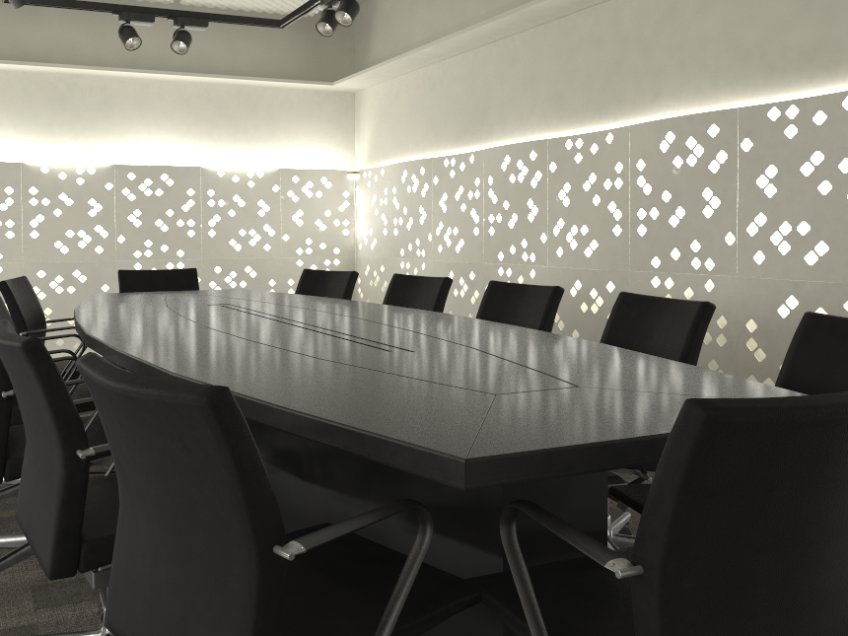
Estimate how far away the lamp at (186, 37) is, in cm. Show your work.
Endpoints: (173, 24), (208, 24)
Actual size: about 18.2 cm
Size in pixels = 208 - 173 = 35 px
Focal length: about 870 px
Depth = focal length * actual size / size in pixels = 870 * 18.2 / 35 = 452.4 cm
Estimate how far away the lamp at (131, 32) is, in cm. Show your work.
Endpoints: (133, 12), (133, 50)
Actual size: about 19.8 cm
Size in pixels = 50 - 12 = 38 px
Depth = focal length * actual size / size in pixels = 870 * 19.8 / 38 = 453.3 cm
